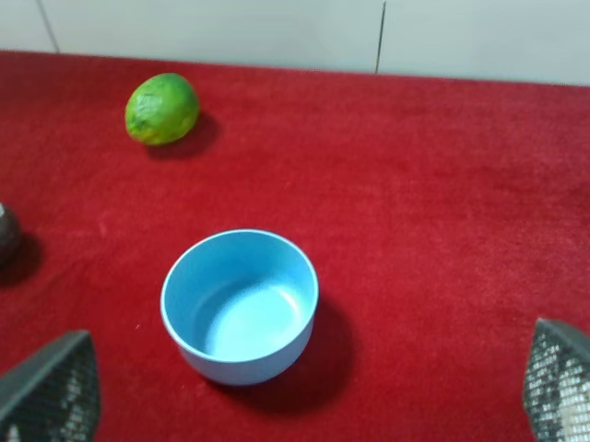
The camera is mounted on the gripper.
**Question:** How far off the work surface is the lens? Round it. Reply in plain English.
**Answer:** The camera is 16 inches above the work surface.

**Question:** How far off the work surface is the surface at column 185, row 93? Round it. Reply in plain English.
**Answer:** Measured up from the work surface, the surface at column 185, row 93 is at 2 inches.

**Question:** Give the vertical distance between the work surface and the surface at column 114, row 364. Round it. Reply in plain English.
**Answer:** Measured up from the work surface, the surface at column 114, row 364 is at 0 inches.

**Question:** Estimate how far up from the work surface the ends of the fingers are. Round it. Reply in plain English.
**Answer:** To bring its tips level with the work surface, the hand must descend 11 inches.

